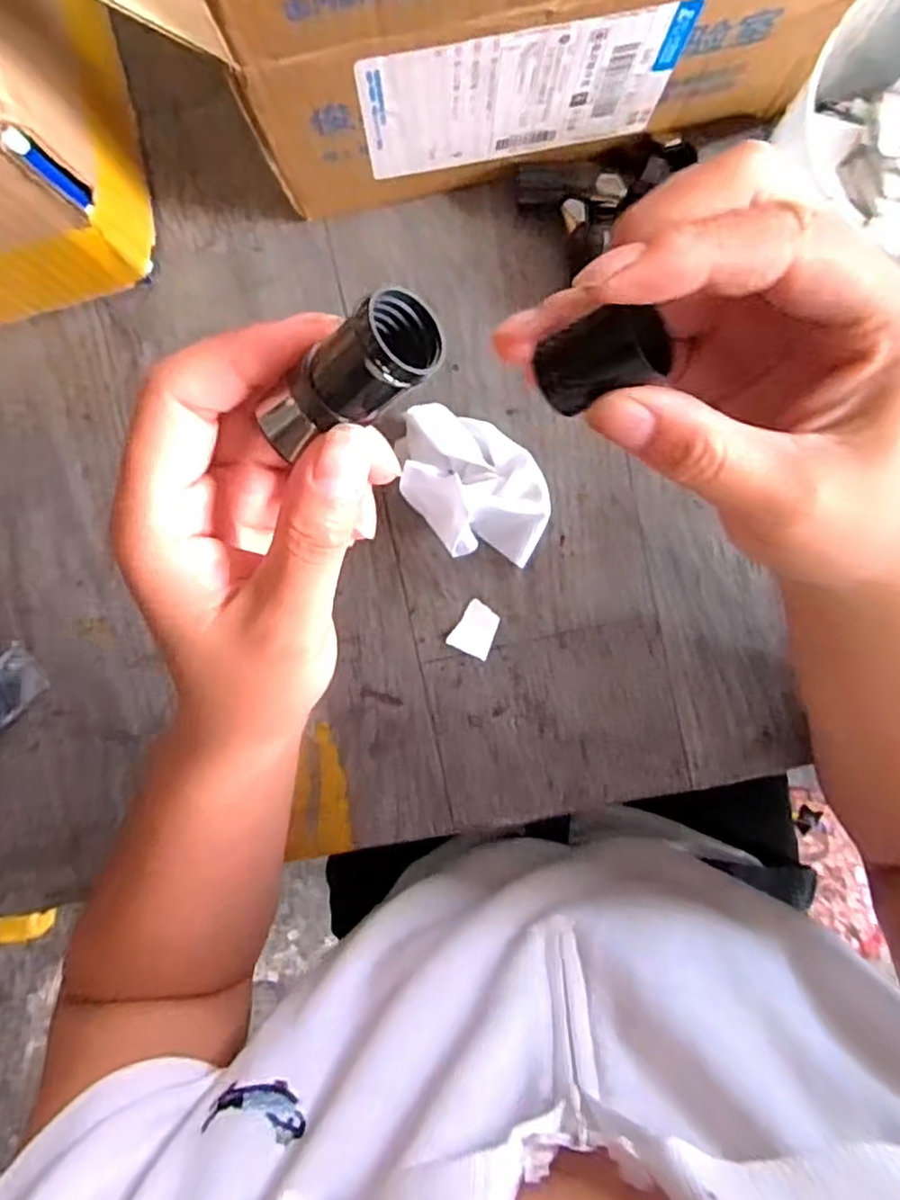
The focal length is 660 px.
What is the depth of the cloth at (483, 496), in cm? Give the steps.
Opposite edges: (453, 413), (453, 558)
Real size ≈ 7.2 cm
Apparent size = 558 − 413 = 145 px
Depth = focal length × real size / apparent size = 660 × 7.2 / 145 = 32.8 cm
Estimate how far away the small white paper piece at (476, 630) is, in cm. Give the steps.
Opposite edges: (487, 606), (463, 654)
Real size ≈ 2.8 cm
Apparent size = √((487 − 463)² + (654 − 606)²) = 54 px
Depth = focal length × real size / apparent size = 660 × 2.8 / 54 = 34.2 cm
